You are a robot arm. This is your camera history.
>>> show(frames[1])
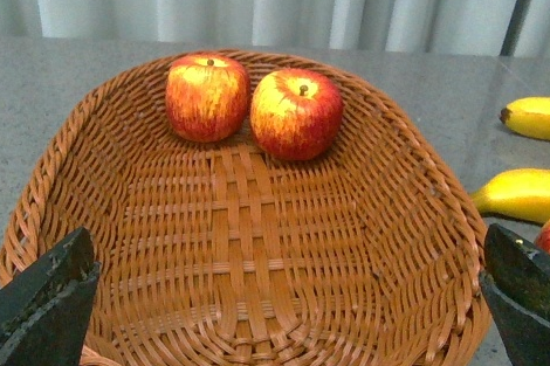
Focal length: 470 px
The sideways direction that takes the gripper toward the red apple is left.
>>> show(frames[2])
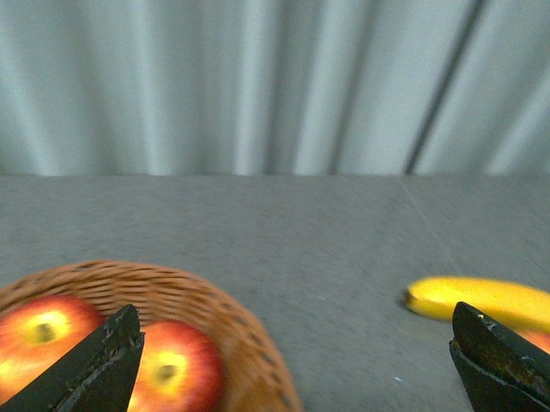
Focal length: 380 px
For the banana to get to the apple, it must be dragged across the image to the left.
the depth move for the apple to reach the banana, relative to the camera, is farther
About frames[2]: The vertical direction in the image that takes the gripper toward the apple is down.
